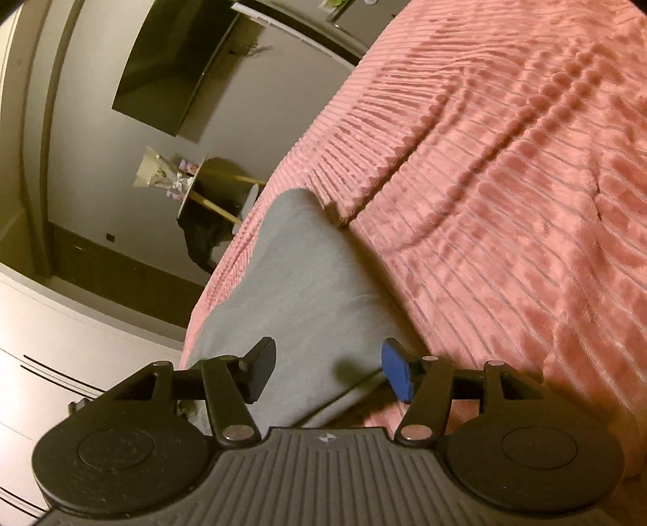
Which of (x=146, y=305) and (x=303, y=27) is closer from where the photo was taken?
(x=303, y=27)

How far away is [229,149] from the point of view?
6.408 ft

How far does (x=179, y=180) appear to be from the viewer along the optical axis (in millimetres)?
1746

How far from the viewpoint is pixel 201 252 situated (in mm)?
2146

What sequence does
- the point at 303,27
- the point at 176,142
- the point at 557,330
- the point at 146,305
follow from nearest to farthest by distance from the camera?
the point at 557,330 → the point at 303,27 → the point at 176,142 → the point at 146,305

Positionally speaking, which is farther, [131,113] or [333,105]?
[131,113]

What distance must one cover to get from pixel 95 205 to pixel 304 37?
87.76 inches

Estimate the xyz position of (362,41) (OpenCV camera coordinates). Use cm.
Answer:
(16.8, -106.2, 109.0)

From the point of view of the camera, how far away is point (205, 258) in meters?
2.151

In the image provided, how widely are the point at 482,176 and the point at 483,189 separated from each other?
0.033 ft

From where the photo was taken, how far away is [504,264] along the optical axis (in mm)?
151

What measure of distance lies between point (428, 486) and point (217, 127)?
86.07 inches

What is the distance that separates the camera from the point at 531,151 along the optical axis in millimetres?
145

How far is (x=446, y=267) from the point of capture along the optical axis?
193 millimetres

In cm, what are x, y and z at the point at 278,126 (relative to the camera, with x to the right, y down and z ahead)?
(-32.2, -98.8, 186.2)

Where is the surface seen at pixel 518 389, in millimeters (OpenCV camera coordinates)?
(56, 34, 70)

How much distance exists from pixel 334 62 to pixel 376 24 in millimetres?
583

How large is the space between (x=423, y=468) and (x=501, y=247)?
14.8 cm

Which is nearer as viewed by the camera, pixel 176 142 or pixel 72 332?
pixel 72 332

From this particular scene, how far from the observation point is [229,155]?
1.983 metres

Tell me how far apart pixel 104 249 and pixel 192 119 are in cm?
171.2

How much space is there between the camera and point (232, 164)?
80.06 inches

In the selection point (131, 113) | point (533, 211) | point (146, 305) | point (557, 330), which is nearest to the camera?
point (557, 330)
